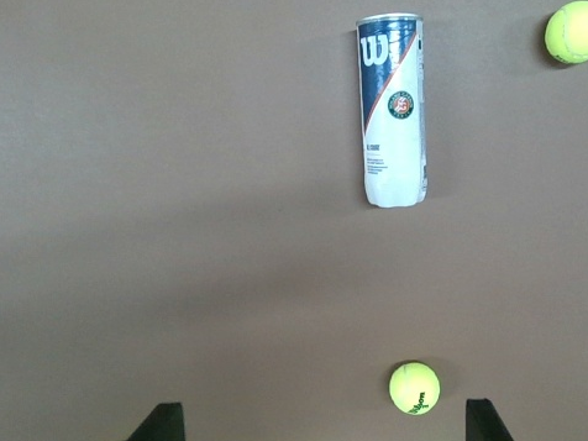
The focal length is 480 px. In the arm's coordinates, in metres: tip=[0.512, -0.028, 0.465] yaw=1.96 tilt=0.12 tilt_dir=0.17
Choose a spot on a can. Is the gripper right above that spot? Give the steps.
Can: at (388, 37)
Going straight down, the gripper lands at: (355, 194)
Error right in the picture ~ 0.039 m
Error up in the picture ~ 0.181 m
Picture right, in the arm's axes = (cos(yaw), sin(yaw)) = (cos(1.96), sin(1.96)) = (-0.379, 0.925)
Picture up, in the arm's axes = (-sin(yaw), cos(yaw)) = (-0.925, -0.379)
Move = error right * picture right + error up * picture up = 0.039 * (-0.379, 0.925) + 0.181 * (-0.925, -0.379) = (-0.182, -0.033) m
Target = tip + move = (0.512, -0.028) + (-0.182, -0.033) = (0.330, -0.061) m
Distance to move = sqrt((-0.182)**2 + (-0.033)**2) = 0.185 m
Lined up (within 0.02 m)? 0.185 >= 0.02, so no
